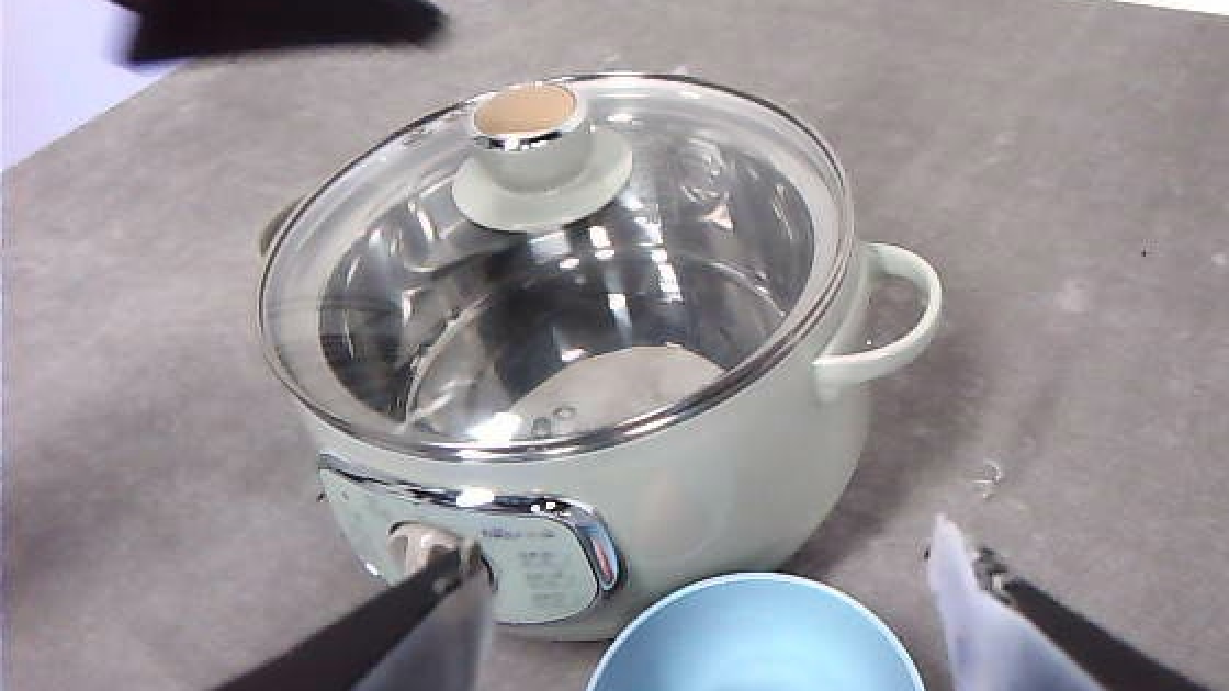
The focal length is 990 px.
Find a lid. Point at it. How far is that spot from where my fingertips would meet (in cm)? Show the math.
Where the fingertips would meet: at (718, 567), depth ≈ 13.4 cm
Lid: at (562, 264), depth ≈ 50.2 cm
Ahead = object depth - fingertip depth = 50.2 - 13.4 = 36.8 cm
Right of the fingertips ≈ -8.0 cm
Down from the fingertips ≈ -8.3 cm
Distance = √(ahead² + right² + down²) = √(36.8² + (-8.0)² + (-8.3)²) = 38.6 cm
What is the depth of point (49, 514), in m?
0.508
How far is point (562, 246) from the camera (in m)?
0.499
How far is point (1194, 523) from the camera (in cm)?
43.0
